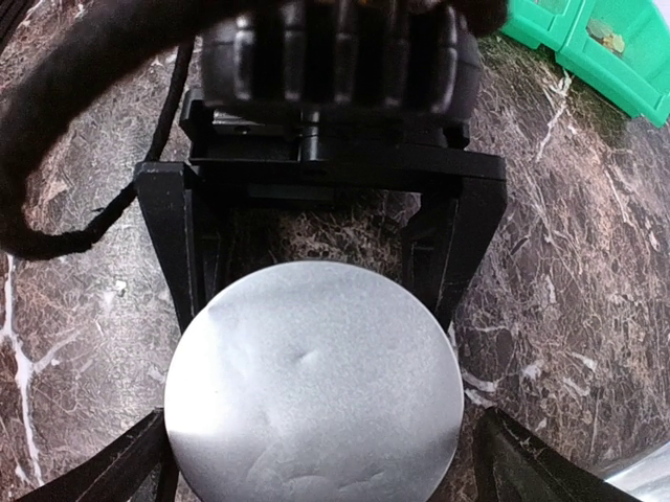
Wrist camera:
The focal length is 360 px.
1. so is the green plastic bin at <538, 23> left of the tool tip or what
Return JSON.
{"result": false}
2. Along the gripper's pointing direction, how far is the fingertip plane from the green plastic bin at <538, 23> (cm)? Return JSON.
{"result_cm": 20.0}
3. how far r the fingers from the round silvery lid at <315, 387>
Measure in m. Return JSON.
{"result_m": 0.020}
